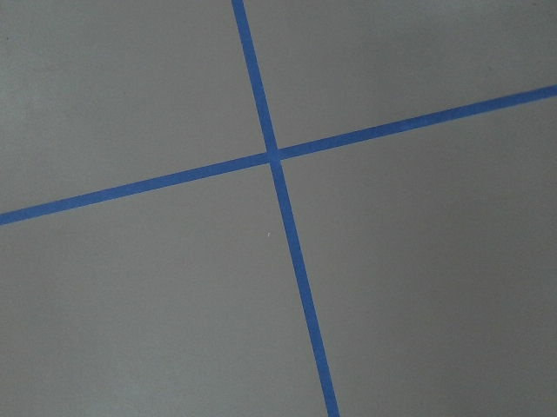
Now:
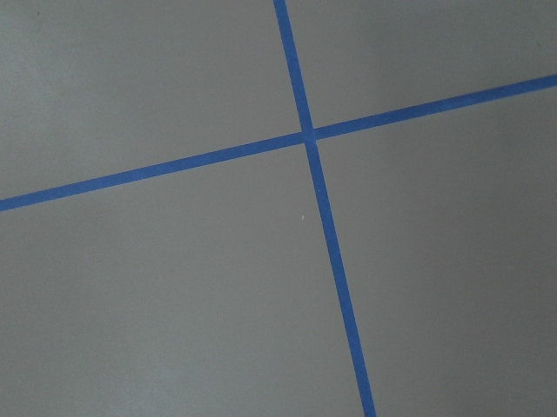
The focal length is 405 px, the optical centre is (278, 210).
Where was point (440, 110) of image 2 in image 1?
[398, 131]
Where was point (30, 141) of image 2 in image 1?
out of view
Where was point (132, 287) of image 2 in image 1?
[102, 306]
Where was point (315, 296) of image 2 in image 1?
[281, 311]
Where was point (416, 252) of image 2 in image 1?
[378, 267]
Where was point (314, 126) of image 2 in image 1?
[279, 146]
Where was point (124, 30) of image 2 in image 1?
[93, 55]
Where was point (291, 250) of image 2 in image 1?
[258, 267]
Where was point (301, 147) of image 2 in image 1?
[266, 167]
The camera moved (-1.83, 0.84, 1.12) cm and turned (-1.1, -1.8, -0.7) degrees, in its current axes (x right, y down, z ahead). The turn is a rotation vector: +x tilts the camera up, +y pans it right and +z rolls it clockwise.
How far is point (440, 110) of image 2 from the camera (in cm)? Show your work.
Same point in image 1: (398, 131)
Lens distortion: small
With the camera's turn undone = (398, 131) rotated by (1.1, 1.8, 0.7) degrees = (414, 124)
Parallax in x = 414 - 440 = -26 px
Pixels from centre = 414 - 278 = 136 px
Depth = (focal length · move right - pixels from centre · move ahead) / parallax = (405 · (-1.83) - 136 · 1.12) / (-26) = (-741.15 - 152.32) / (-26) = -893.47 / (-26) = 34.4 cm
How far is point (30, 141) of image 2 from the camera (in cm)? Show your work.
Same point in image 1: out of view, so can't triangulate
Depth by eye ≈ 35.3 cm
